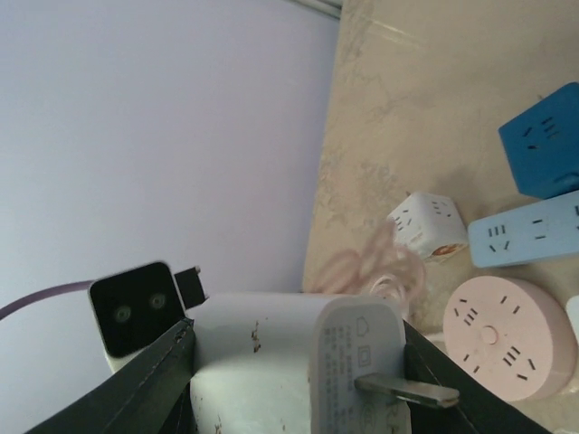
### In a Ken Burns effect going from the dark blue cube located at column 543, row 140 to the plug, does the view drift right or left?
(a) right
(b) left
(b)

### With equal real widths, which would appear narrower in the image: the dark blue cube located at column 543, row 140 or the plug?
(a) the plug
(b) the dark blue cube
(b)

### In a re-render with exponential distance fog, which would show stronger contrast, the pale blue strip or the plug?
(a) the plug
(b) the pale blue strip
(a)

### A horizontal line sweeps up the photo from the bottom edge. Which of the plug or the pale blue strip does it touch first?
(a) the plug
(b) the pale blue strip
(a)

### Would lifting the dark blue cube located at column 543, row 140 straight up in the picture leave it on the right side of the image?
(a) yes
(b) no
(a)

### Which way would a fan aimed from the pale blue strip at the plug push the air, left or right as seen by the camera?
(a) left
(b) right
(a)

